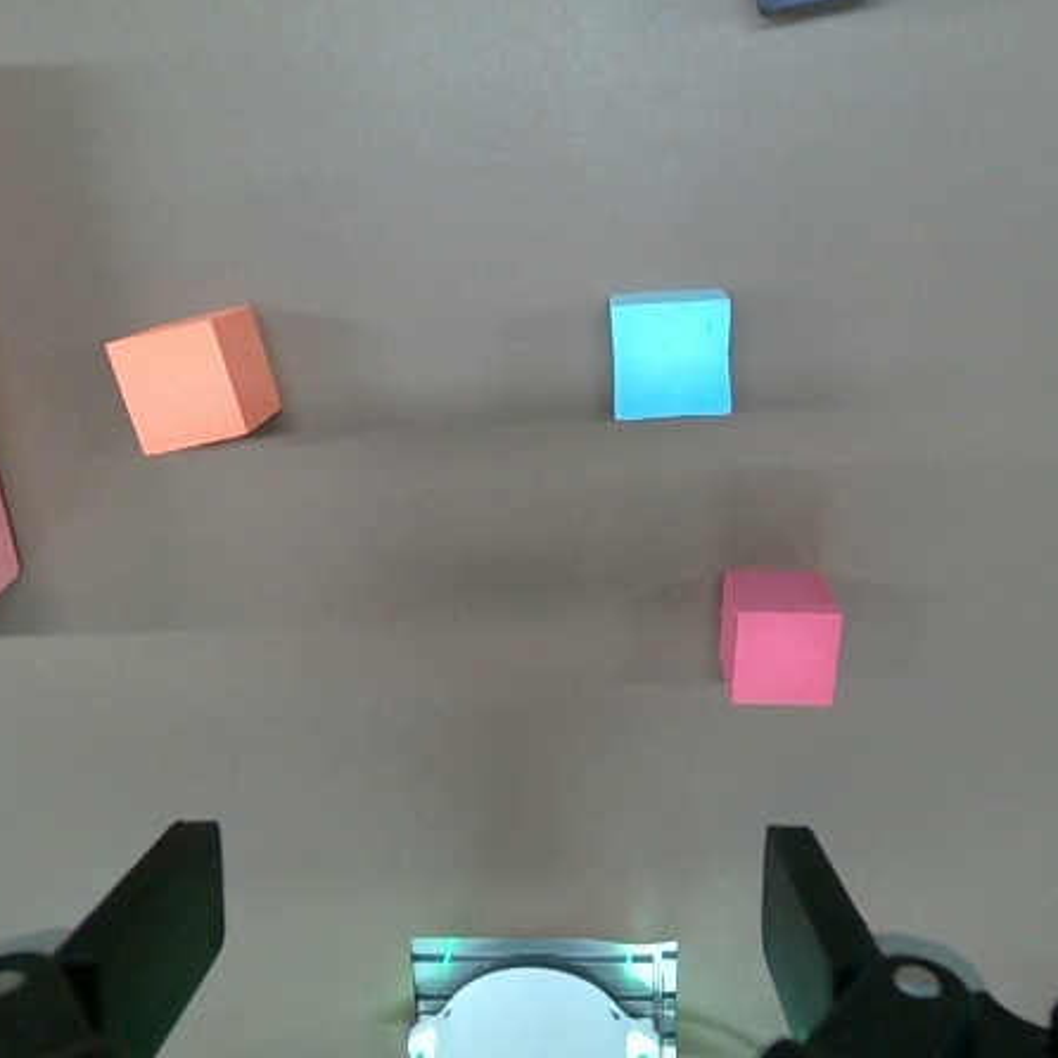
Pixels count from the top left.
### Checking: how far is the table block at <672, 368> from my camera right now?
A: 92.5 cm
B: 46.5 cm
B

### Give me the width of the table block at <672, 368>, please.
A: 3.7 cm
B: 2.3 cm
C: 5.8 cm
D: 9.2 cm
C

